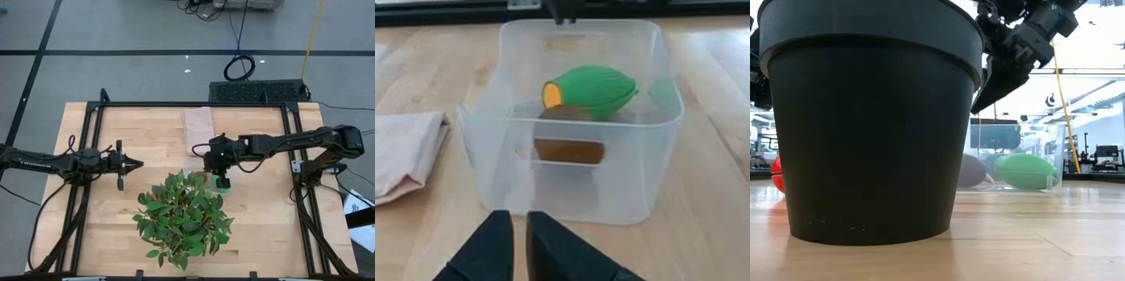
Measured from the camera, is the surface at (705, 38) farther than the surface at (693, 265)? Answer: yes
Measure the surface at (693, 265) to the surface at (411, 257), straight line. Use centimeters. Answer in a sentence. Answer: The actual distance between the surface at (693, 265) and the surface at (411, 257) is close to 17 cm.
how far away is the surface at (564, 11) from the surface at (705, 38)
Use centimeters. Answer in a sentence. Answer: In the real scene, the surface at (705, 38) and the surface at (564, 11) are separated by 35 cm, point to point.
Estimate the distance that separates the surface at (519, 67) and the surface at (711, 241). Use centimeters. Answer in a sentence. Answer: In the real scene, the surface at (519, 67) and the surface at (711, 241) are separated by 23 cm, point to point.
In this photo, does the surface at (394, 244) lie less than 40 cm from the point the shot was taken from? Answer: yes
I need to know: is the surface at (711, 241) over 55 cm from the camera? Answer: no
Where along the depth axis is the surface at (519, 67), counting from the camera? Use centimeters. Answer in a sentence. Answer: The z-distance from the camera to the surface at (519, 67) is 42 cm.
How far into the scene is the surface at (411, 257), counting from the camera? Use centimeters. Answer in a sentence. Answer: As far as I can tell, the surface at (411, 257) is 27 cm from the camera.
